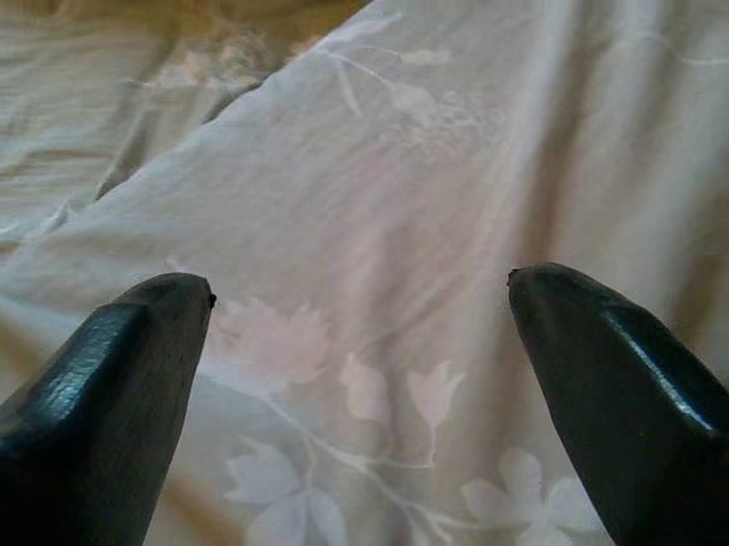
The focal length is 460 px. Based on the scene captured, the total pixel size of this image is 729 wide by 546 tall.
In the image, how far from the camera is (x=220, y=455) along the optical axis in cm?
17.4

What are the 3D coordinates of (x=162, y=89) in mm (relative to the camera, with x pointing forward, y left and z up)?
(462, 201, 182)

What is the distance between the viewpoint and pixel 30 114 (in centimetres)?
47.2

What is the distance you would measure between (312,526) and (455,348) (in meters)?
0.081

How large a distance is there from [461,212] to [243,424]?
0.132m

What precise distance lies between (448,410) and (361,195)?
0.117 meters

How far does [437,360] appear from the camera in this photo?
179 millimetres

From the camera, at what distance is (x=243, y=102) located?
0.984ft

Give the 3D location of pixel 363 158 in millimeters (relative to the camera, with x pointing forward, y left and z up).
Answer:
(249, -1, 60)

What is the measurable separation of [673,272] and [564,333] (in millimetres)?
125

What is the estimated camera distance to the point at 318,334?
7.84 inches

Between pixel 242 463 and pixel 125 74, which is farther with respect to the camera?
pixel 125 74

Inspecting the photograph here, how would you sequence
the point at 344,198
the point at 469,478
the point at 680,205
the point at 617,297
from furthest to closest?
the point at 344,198
the point at 680,205
the point at 469,478
the point at 617,297

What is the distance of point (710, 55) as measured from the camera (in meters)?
0.225

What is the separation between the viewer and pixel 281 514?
15.8 centimetres

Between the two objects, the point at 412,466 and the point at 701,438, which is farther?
the point at 412,466

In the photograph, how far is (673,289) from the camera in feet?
0.565

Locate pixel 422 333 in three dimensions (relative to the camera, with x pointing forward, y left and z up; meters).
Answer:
(0.187, -0.025, -0.027)

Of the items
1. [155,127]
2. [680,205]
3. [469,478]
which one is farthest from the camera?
[155,127]

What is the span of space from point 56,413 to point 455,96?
0.246m

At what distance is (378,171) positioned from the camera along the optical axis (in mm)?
242

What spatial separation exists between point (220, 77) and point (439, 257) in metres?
0.356

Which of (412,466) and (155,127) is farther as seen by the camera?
(155,127)
